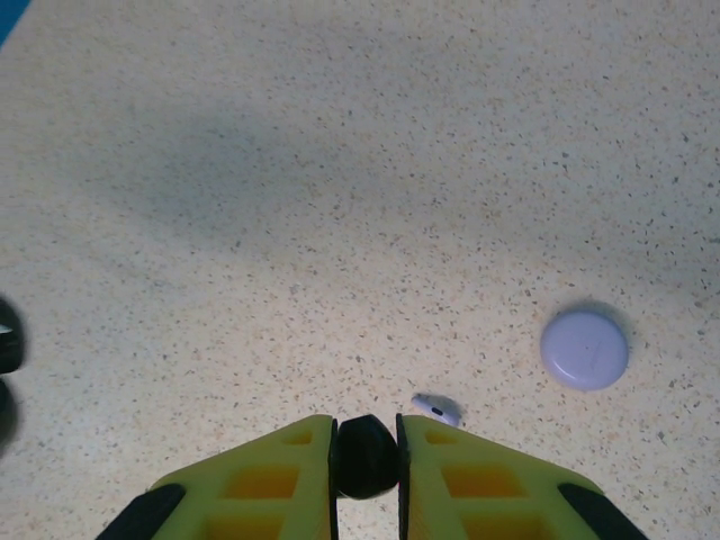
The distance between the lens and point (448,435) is 7.8 centimeters.
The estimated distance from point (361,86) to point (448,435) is 34.6 centimeters.
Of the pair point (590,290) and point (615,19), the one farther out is point (615,19).
